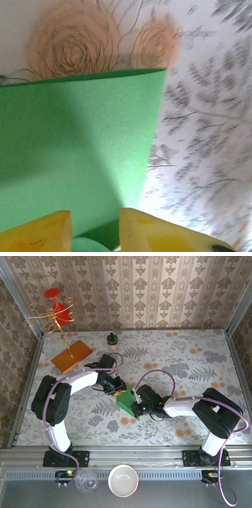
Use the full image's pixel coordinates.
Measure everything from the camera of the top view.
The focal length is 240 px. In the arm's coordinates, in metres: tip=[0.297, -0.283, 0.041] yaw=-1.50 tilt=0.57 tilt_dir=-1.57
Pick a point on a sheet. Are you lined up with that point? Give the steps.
Sheet: at (52, 150)
Where the gripper would land: (60, 179)
Gap right in the picture ≈ -0.003 m
Gap up in the picture ≈ 0.017 m
Picture right, in the arm's axes = (cos(yaw), sin(yaw)) = (cos(-1.50), sin(-1.50)) = (0.071, -0.997)
Picture up, in the arm's axes = (-sin(yaw), cos(yaw)) = (0.997, 0.071)
Move = gap right · picture right + gap up · picture up = -0.003 · (0.071, -0.997) + 0.017 · (0.997, 0.071) = (0.017, 0.004) m
Target = tip + move = (0.297, -0.283) + (0.017, 0.004) = (0.314, -0.279) m
Distance to move = √(0.017² + 0.004²) = 0.017 m
Lined up (within 0.02 m)? 0.017 < 0.02, so yes
